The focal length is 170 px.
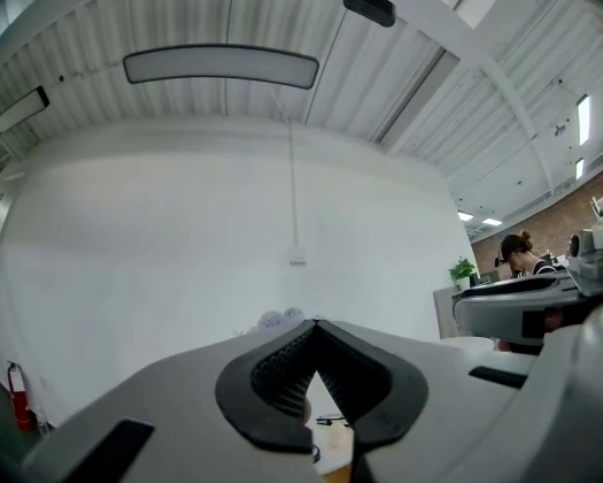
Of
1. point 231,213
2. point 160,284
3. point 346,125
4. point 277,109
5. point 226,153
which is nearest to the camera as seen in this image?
point 160,284

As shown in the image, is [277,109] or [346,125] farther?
[346,125]

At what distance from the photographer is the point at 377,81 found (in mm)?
1012

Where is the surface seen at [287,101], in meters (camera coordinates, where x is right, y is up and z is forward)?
(-0.141, 1.195, 1.240)

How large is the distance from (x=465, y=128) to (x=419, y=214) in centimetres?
134.2

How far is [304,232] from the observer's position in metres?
1.037

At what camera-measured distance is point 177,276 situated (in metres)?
0.789

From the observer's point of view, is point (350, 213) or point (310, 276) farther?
point (350, 213)

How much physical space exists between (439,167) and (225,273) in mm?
2894

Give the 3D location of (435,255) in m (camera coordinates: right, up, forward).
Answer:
(1.151, -0.136, 1.244)

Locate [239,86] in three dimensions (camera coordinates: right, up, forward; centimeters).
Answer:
(-52.2, 121.6, 106.4)

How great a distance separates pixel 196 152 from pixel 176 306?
1016 millimetres

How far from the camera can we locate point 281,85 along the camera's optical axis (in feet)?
3.580

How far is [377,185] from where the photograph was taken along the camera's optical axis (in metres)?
1.363

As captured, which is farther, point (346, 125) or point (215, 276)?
point (346, 125)

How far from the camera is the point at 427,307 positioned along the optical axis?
1041mm

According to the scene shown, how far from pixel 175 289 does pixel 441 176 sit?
2965mm

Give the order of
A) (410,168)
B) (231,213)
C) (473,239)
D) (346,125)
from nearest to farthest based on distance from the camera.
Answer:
(231,213)
(346,125)
(410,168)
(473,239)

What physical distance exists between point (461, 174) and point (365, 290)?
2806mm

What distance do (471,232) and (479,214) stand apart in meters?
1.557

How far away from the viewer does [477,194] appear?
256.4cm

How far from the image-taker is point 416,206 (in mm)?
1411

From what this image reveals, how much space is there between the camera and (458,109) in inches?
42.76
